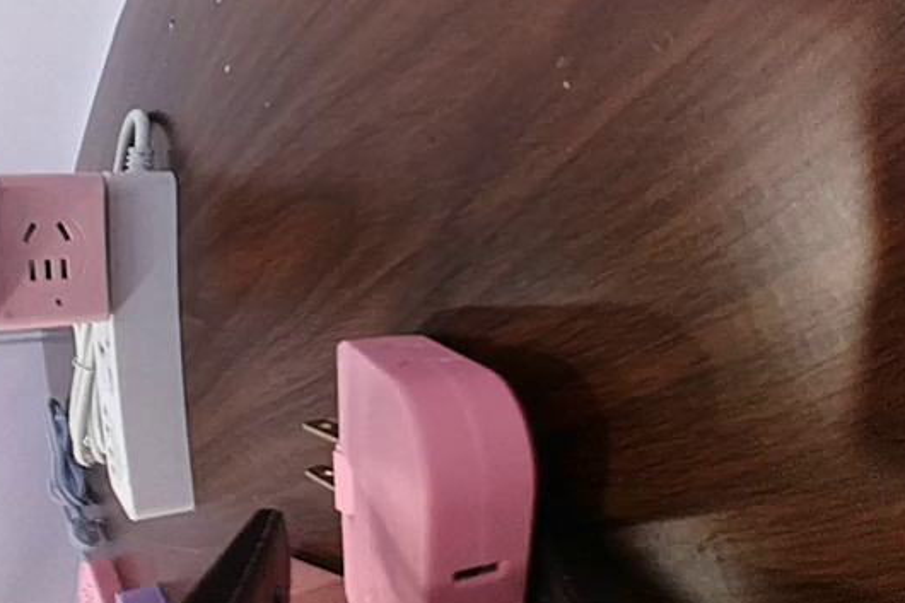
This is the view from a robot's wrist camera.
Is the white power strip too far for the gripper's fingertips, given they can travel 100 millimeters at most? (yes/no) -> Yes.
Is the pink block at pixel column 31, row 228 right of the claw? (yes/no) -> No.
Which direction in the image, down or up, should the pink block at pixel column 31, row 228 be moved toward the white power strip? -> Down.
